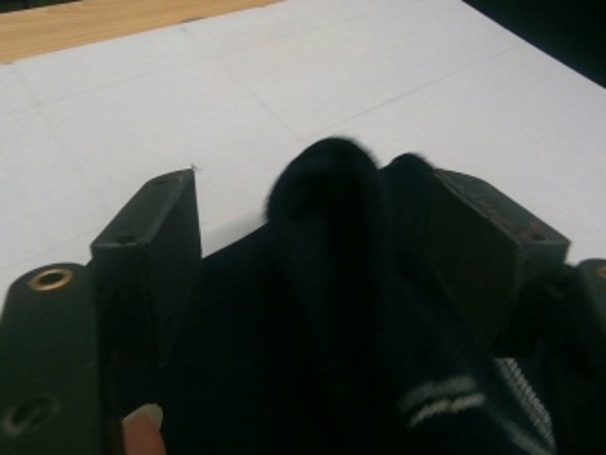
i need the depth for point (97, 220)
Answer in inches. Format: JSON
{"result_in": 7.9}

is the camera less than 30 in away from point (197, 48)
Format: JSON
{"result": true}

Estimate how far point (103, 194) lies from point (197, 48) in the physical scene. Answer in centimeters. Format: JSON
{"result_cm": 14.9}

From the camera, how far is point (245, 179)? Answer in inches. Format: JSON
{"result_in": 9.2}

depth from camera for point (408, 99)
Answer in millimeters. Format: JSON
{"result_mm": 309}

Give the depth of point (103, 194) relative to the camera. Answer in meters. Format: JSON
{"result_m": 0.210}

